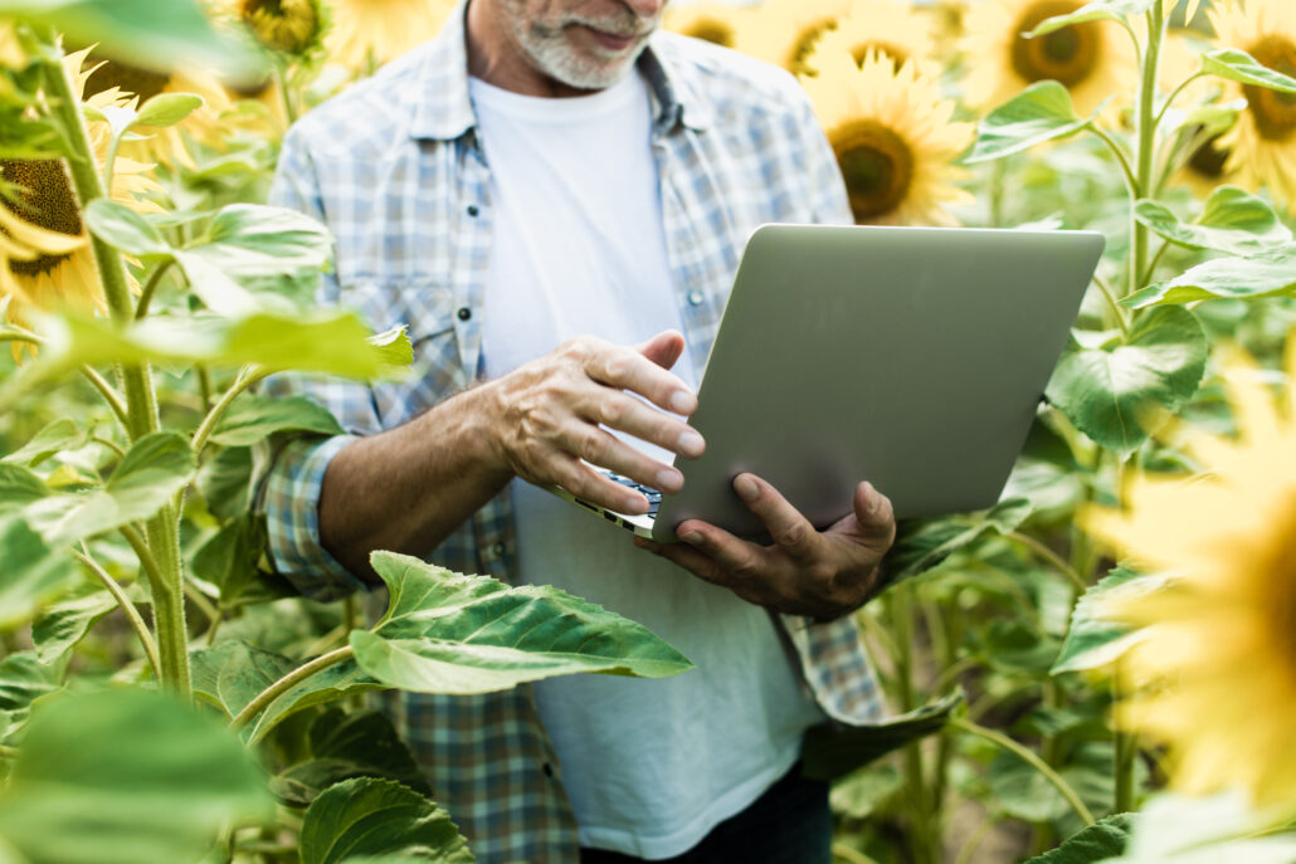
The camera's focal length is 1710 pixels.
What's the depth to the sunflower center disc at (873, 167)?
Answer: 68.6 in
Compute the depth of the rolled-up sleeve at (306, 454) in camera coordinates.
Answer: 55.2 in
